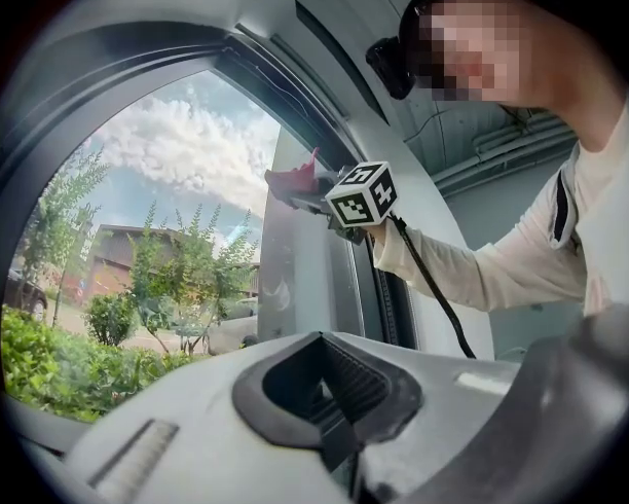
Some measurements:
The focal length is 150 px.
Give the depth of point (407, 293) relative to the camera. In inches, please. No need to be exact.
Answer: 17 inches
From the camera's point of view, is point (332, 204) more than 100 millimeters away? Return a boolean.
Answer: True
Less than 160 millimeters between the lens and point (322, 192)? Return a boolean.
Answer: False
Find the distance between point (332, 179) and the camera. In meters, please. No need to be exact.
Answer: 0.28 meters
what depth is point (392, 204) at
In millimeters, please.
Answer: 208 millimeters
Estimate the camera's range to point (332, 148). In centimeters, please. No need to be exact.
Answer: 57 centimeters
